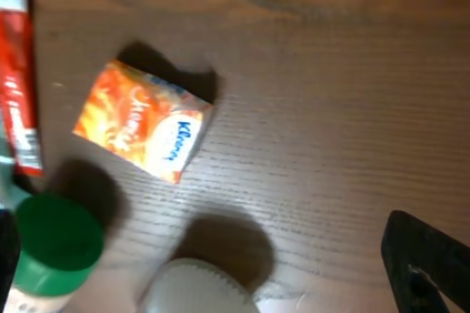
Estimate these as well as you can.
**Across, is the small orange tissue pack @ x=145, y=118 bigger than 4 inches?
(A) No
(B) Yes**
(A)

